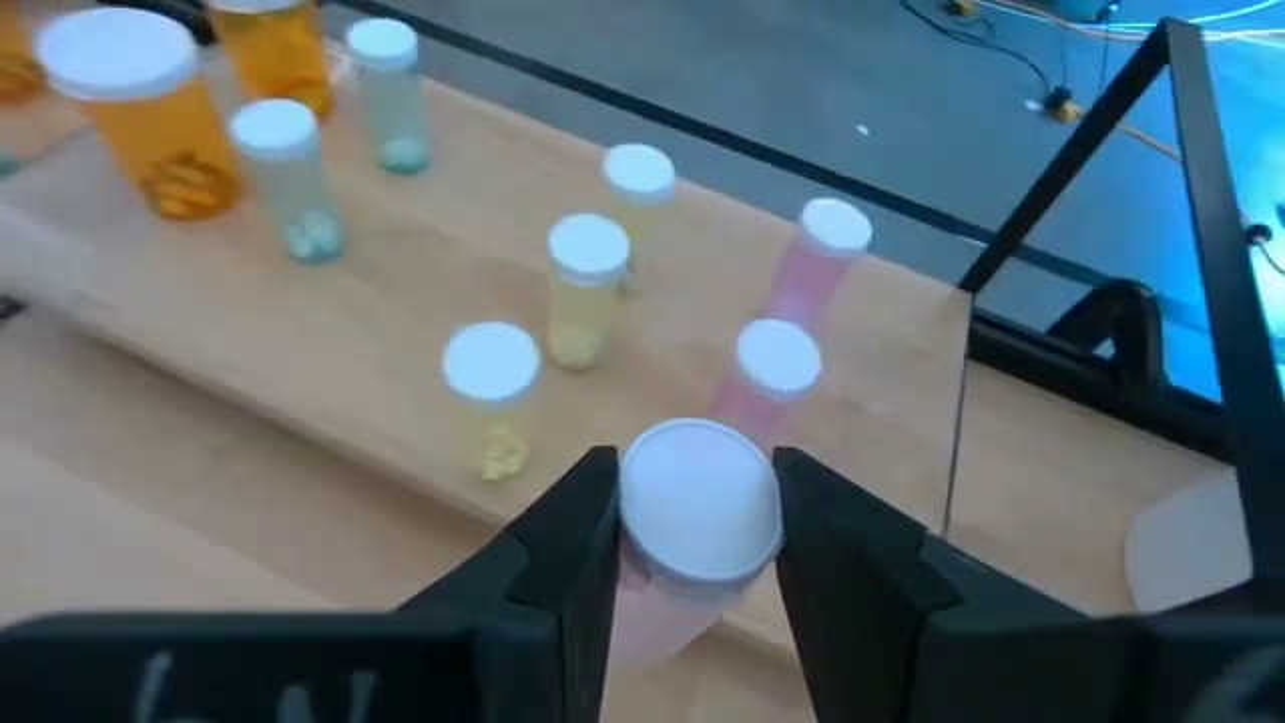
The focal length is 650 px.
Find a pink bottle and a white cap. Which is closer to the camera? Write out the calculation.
Pink bottle: pixel (832, 239), depth ≈ 23.8 cm
White cap: pixel (492, 352), depth ≈ 17.9 cm
Depths: 17.9 < 23.8
Closer: white cap
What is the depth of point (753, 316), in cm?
28.3
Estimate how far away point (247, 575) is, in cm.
23.8
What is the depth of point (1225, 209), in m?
0.164
